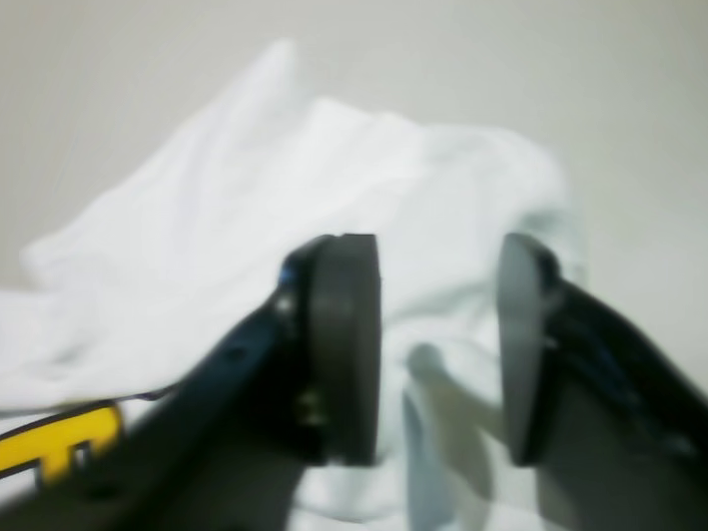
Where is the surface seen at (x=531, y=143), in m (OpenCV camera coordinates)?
(0.086, -0.060, 0.259)

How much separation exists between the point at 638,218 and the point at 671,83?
0.266ft

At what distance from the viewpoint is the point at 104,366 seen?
265 millimetres

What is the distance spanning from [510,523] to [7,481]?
0.211 m

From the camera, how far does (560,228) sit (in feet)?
0.764

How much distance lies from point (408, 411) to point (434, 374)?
0.017m

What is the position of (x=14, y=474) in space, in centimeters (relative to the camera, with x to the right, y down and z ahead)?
(-14.0, 8.9, 25.7)

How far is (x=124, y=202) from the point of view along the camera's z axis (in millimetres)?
302

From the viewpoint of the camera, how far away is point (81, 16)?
0.362m

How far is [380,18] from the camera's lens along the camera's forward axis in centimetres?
31.6

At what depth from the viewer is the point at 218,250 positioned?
273 mm

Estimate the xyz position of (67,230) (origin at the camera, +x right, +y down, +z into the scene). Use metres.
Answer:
(-0.137, -0.016, 0.305)

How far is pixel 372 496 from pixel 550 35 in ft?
0.814

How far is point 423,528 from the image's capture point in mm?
187

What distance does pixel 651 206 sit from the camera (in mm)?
234

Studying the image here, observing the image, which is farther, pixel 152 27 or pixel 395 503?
pixel 152 27

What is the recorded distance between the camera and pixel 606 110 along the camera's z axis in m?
0.261

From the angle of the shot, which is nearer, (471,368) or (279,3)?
(471,368)

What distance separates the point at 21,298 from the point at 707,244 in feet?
1.053

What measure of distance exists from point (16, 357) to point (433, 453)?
0.199 meters

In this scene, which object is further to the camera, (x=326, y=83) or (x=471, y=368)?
(x=326, y=83)
